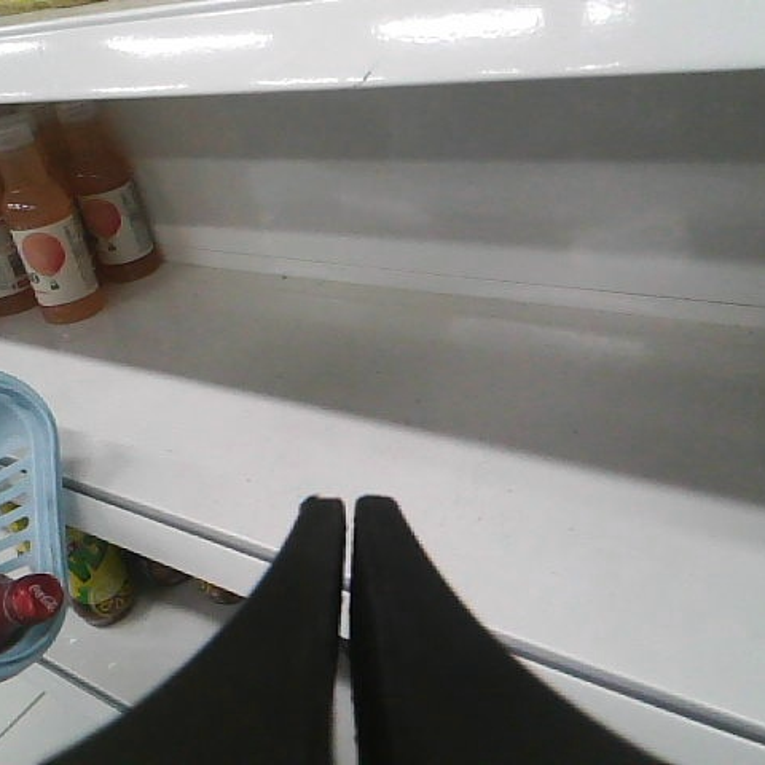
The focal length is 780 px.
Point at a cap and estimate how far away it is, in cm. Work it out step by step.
Location: (37, 593)
Edge pixels: (35, 574), (35, 622)
Size in pixels = 622 − 574 = 48 px
Actual size ≈ 2.5 cm
Depth = focal length × actual size / size in pixels = 780 × 2.5 / 48 = 40.6 cm
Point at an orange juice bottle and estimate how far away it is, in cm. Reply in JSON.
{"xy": [115, 219], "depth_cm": 83.5}
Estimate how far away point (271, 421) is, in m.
0.590
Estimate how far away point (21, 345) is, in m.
0.785
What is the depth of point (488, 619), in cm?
39.4
